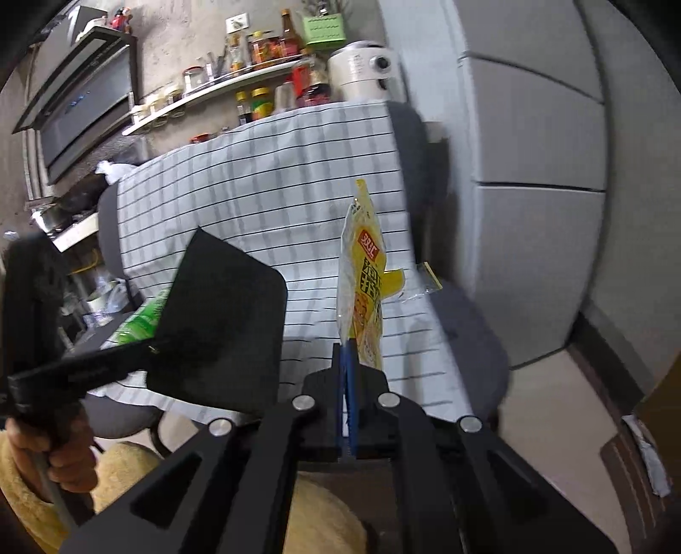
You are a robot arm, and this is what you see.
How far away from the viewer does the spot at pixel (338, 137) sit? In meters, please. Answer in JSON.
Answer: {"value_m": 0.448}
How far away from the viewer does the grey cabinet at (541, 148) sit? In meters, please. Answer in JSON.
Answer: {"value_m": 0.378}
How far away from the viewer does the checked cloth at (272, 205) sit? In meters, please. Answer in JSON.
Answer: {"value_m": 0.484}
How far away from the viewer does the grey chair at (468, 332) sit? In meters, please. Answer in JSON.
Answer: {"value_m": 0.313}
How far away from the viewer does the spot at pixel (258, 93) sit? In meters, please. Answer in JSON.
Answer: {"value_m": 0.708}
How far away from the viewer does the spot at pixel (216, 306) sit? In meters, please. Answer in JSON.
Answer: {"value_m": 0.206}
